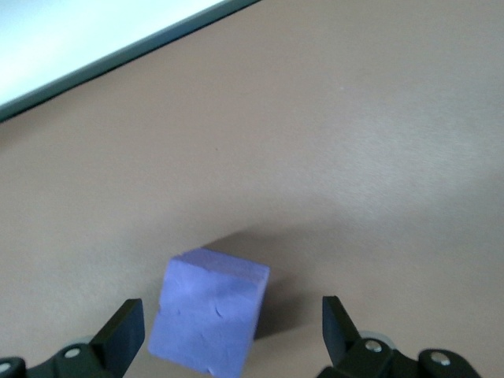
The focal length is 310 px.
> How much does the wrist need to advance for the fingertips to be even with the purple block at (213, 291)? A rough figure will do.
I'd say 2 cm.
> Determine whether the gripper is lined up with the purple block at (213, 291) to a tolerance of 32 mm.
Yes.
